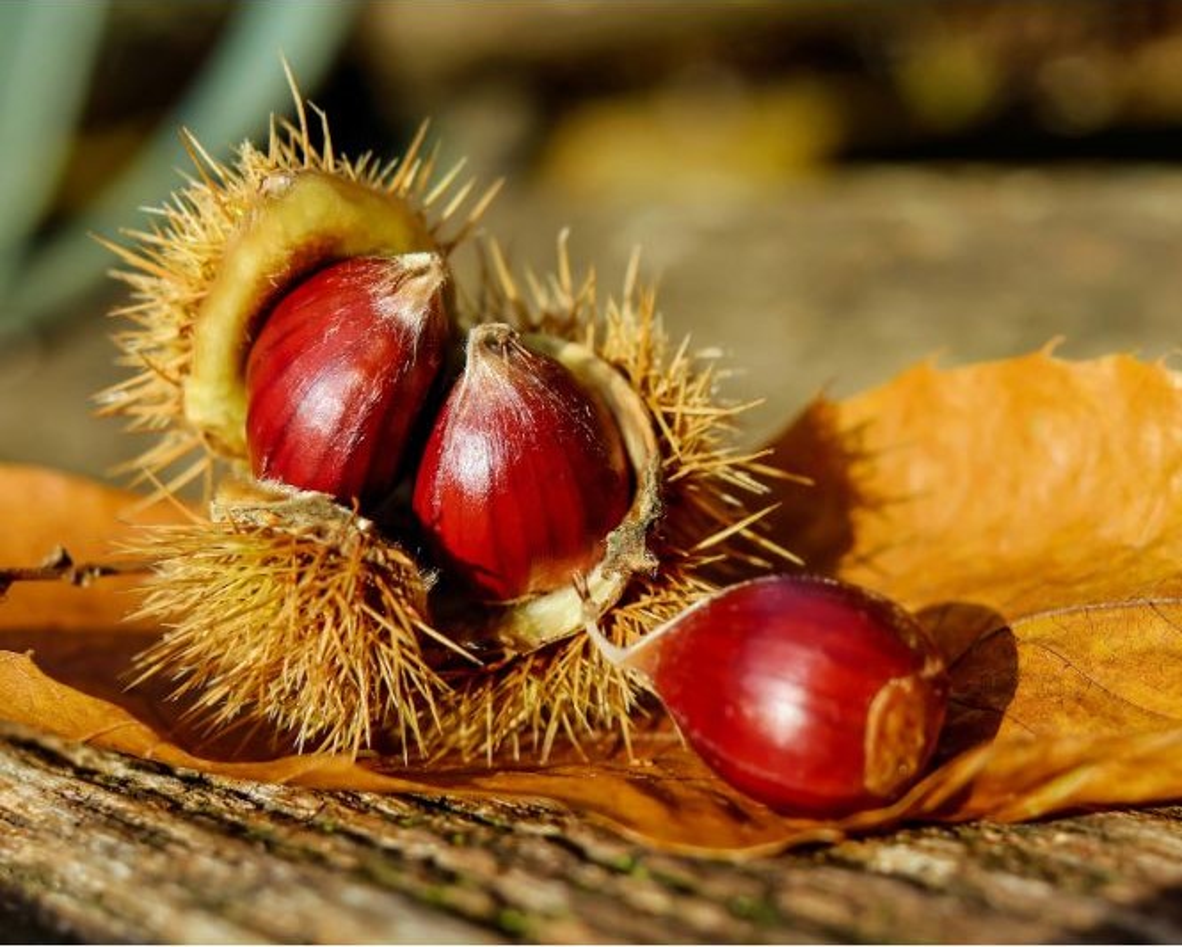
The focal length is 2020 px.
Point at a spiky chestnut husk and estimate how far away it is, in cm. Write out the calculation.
Position in the image: (207, 421)
Opposite edges: (121, 251), (633, 683)
Apparent size = √((633 - 121)² + (683 - 251)²) = 670 px
Real size ≈ 7.9 cm
Distance from the camera = focal length · real size / apparent size = 2020 · 7.9 / 670 = 23.8 cm
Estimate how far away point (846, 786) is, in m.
0.202
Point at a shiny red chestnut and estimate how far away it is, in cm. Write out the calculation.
Position in the image: (798, 690)
Opposite edges: (589, 629), (937, 732)
Apparent size = √((937 - 589)² + (732 - 629)²) = 363 px
Real size ≈ 3.7 cm
Distance from the camera = focal length · real size / apparent size = 2020 · 3.7 / 363 = 20.6 cm
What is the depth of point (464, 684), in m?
0.233
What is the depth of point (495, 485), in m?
0.225
